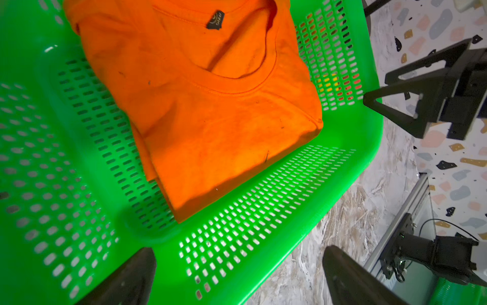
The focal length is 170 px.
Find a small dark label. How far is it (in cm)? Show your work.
Pixel: (215, 19)
Endpoints: (211, 29), (223, 12)
Size in the image = √((223 - 211)² + (29 - 12)²) = 21 px
True size ≈ 2.2 cm
Distance = focal length · true size / size in the image = 170 · 2.2 / 21 = 17.8 cm
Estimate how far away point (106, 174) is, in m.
0.16
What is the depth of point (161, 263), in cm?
14.7
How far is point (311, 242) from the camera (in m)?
0.31
